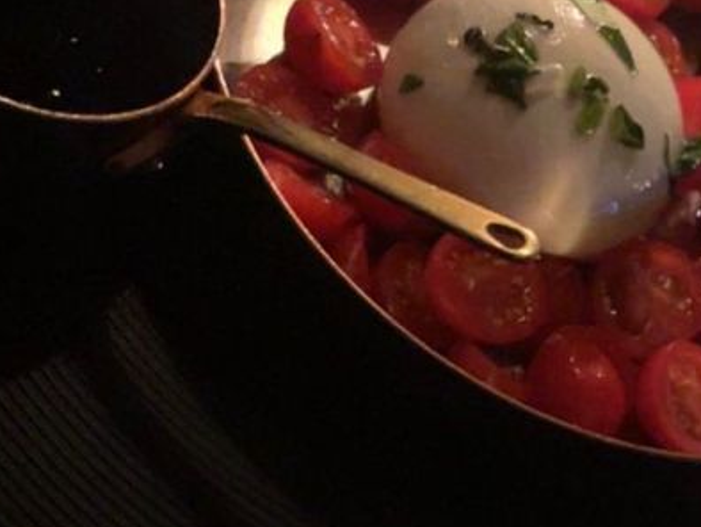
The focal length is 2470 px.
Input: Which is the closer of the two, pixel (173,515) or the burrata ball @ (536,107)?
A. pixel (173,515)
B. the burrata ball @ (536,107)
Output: A.
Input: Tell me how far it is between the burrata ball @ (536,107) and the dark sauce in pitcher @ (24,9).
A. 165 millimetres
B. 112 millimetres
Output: B.
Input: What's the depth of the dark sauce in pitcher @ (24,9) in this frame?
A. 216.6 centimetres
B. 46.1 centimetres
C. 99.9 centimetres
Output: B.
